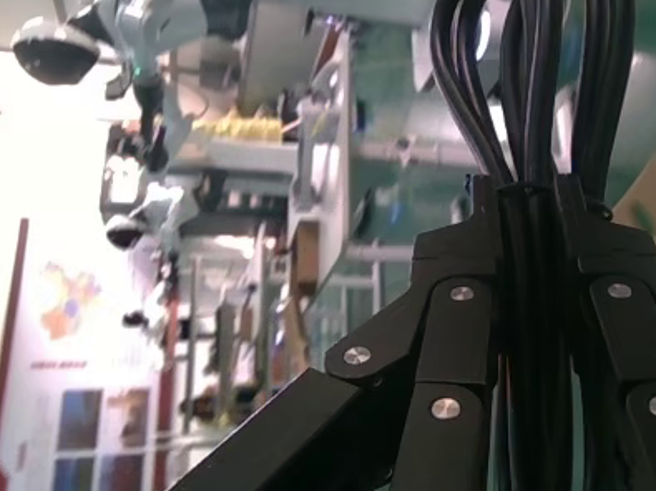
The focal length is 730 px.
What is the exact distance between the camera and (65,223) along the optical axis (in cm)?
786.0

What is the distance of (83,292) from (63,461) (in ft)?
5.123

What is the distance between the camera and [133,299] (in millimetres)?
7734

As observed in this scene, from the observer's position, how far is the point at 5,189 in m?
7.887

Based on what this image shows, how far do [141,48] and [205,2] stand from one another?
1.711 feet

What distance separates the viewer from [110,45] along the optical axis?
7.112ft

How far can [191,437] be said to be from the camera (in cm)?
661.8

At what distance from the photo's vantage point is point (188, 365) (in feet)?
21.669

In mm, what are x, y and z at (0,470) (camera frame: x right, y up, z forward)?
(-2829, -1988, 7315)

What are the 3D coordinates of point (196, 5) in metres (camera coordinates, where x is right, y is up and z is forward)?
(-0.373, 0.706, 2.194)

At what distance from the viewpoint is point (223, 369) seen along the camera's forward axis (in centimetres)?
650.6

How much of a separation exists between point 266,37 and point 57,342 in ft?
11.800

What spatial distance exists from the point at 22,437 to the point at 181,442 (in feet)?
5.278

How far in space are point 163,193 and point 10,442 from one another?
13.877 feet

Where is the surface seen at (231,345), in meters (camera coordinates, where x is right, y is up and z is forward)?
(-0.772, -0.847, 6.541)

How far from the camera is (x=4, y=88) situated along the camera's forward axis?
7.719 meters

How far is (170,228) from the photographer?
13.160 feet

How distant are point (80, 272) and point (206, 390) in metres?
2.027
